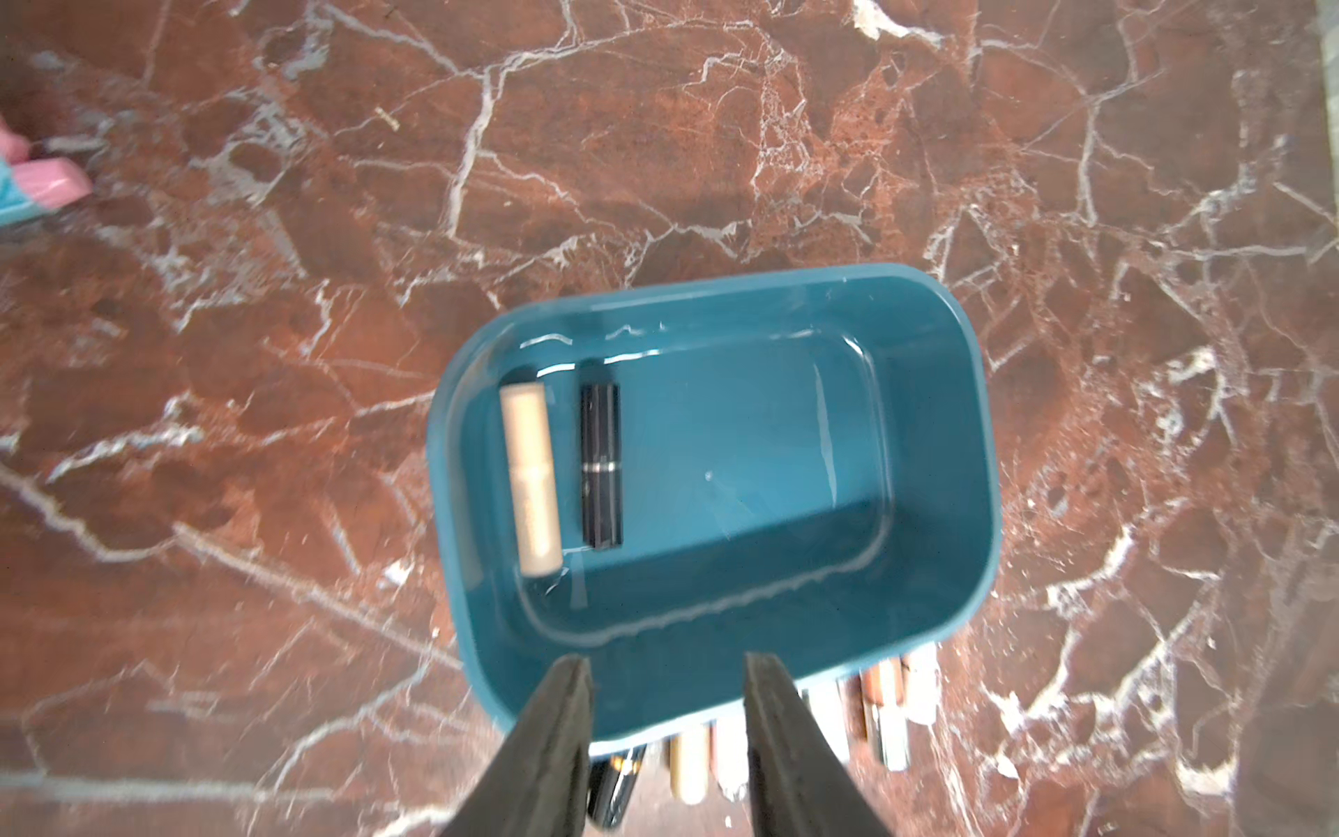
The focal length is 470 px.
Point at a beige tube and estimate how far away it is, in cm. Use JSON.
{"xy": [523, 396], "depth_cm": 21.7}
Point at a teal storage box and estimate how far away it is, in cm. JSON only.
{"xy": [811, 483], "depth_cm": 27.4}
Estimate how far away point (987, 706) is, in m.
0.304
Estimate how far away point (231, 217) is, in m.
0.210
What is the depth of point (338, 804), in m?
0.218
